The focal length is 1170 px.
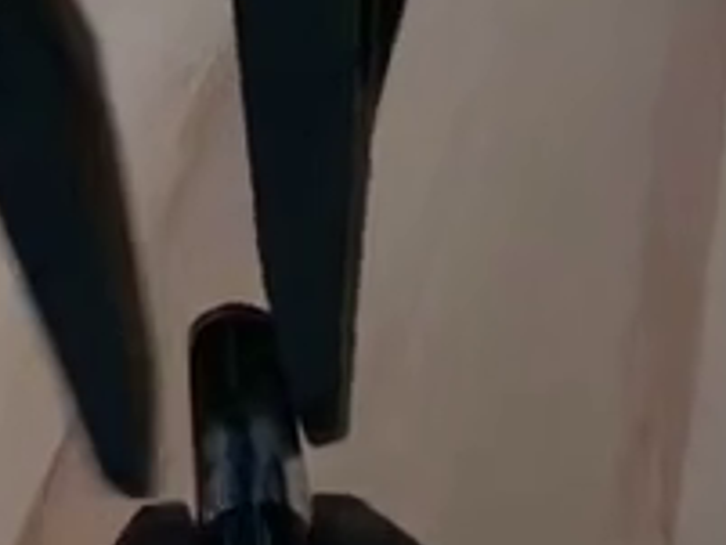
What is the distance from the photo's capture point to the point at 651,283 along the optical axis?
0.880 feet

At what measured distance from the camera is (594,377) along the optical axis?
25.6 cm

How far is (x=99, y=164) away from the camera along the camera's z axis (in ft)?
0.40

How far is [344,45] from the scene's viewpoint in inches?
4.54

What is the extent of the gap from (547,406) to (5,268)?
6.24 inches

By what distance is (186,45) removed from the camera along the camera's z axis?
37.0 centimetres

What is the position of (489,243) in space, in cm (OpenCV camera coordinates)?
(2.8, -0.6, 28.7)

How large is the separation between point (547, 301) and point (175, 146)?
12.4cm

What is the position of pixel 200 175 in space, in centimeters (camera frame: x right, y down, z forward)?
(-4.6, -2.7, 32.9)

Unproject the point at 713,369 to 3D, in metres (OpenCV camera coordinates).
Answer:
(0.067, 0.020, 0.251)

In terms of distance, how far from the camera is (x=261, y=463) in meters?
0.10

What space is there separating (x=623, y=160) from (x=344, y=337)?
0.19m

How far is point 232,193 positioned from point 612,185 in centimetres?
9.7

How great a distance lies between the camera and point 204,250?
309 millimetres

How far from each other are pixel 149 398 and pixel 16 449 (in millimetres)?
180

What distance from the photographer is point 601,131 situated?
30.1 cm

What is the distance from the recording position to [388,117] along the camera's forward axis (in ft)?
1.06

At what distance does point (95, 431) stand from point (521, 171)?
8.00 inches
